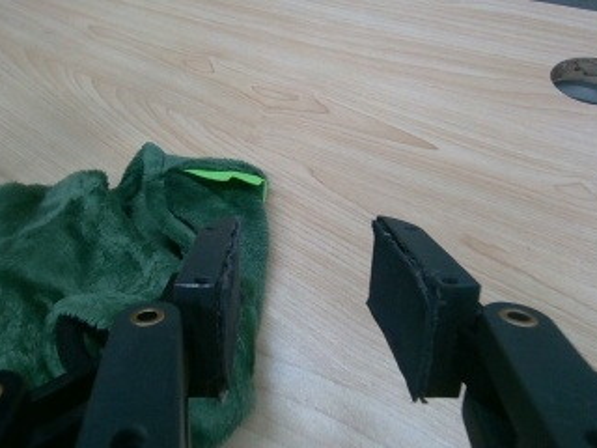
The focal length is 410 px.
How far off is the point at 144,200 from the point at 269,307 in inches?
3.54

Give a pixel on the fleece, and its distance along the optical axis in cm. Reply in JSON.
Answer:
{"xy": [66, 245], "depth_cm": 18.5}

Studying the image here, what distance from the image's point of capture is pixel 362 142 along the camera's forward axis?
247mm

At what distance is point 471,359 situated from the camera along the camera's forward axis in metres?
0.07

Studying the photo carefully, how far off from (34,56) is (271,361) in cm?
34.0

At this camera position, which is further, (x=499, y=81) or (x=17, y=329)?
(x=499, y=81)

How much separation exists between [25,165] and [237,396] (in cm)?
22.1

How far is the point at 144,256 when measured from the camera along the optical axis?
0.589 ft

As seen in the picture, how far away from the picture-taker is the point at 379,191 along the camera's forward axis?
0.736 ft

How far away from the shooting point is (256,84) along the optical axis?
0.944 feet

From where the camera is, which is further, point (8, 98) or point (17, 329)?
point (8, 98)

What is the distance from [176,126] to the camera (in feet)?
0.88

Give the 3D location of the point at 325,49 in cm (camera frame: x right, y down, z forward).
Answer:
(2.0, -13.2, 30.7)

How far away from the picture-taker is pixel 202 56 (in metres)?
0.31

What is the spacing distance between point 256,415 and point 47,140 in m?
0.23

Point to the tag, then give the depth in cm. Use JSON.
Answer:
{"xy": [226, 174], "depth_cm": 20.3}

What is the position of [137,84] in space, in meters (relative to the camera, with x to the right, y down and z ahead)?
(-0.122, -0.105, 0.299)

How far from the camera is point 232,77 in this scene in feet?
0.97

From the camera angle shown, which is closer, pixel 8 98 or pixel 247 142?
pixel 247 142
